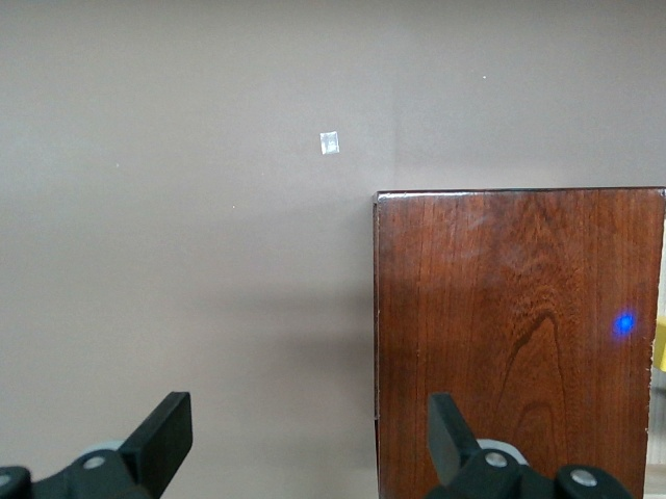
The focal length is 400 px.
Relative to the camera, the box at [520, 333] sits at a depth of 0.375 meters.
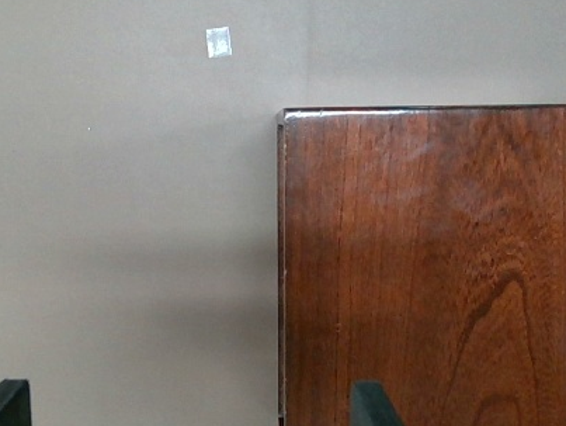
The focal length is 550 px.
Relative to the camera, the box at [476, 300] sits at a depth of 0.392 meters.
